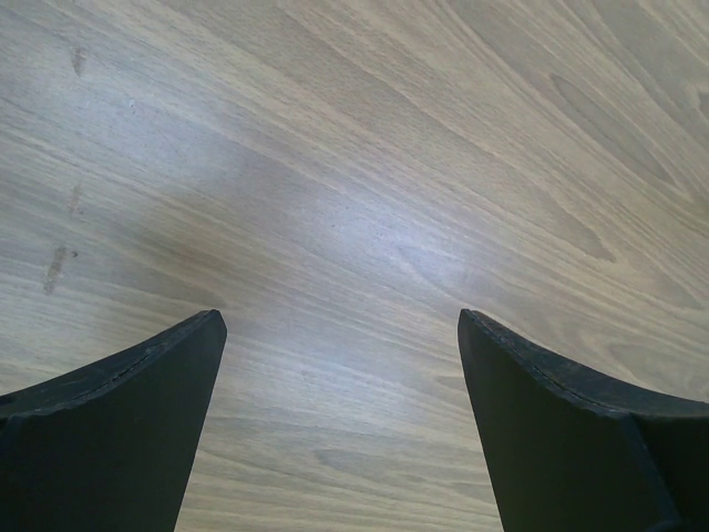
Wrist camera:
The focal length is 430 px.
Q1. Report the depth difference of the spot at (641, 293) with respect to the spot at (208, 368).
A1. 21.8 cm

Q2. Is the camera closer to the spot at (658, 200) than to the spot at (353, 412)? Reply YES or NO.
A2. NO

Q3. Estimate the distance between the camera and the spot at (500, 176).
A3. 28.3 cm

